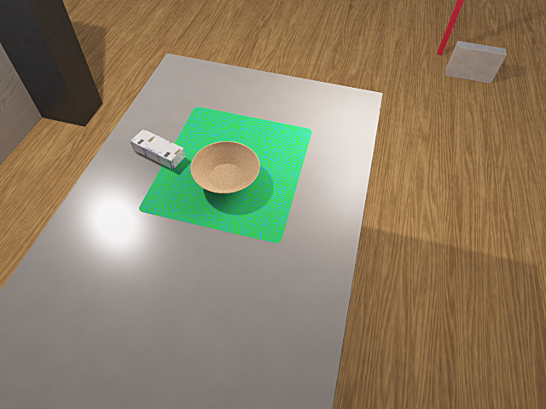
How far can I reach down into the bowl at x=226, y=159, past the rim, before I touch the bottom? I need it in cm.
4.6

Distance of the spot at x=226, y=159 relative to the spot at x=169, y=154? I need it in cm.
16.6

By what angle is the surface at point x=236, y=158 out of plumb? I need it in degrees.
48

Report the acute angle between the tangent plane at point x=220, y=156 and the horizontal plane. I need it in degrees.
43

